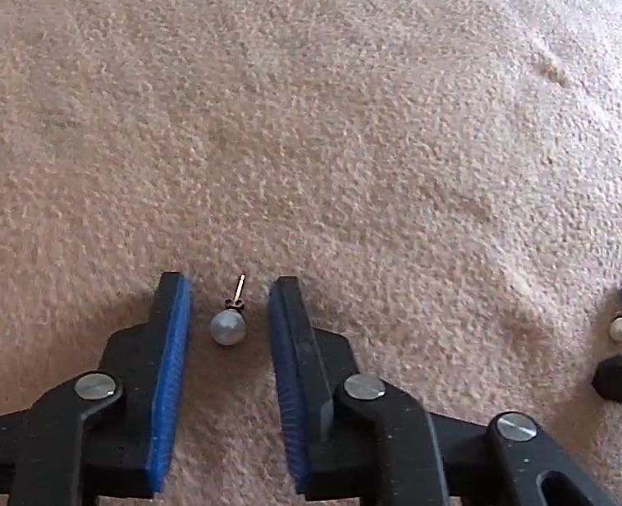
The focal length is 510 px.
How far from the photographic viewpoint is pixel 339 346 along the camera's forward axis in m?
0.101

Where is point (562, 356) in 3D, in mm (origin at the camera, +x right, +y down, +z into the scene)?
(79, 35, 143)

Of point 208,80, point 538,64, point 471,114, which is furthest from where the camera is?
point 538,64

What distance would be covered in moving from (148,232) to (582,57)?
0.732 ft

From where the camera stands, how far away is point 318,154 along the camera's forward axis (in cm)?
15.0

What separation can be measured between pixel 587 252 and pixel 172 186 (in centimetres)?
14.3

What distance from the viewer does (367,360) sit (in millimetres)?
127

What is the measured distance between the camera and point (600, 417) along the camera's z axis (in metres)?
0.138

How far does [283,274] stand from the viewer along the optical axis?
0.430 ft

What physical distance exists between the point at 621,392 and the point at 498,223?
0.071 metres

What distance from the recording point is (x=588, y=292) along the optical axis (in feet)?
0.515

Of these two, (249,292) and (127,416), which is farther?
(249,292)

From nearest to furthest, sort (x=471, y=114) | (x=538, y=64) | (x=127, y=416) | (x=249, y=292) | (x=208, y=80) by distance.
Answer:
(x=127, y=416) → (x=249, y=292) → (x=208, y=80) → (x=471, y=114) → (x=538, y=64)

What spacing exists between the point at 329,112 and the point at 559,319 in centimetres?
10.1

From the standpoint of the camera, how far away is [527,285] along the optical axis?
0.150 metres

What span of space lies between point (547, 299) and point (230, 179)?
0.106 meters

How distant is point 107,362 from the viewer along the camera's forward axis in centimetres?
8.7

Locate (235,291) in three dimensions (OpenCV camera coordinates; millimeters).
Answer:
(-19, 10, 126)

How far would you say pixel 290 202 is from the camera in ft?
0.462

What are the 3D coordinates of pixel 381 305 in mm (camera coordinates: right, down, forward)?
(19, 14, 135)

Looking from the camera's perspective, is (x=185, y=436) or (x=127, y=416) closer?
(x=127, y=416)

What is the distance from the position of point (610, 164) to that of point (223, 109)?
162 mm

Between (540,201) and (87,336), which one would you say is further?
(540,201)
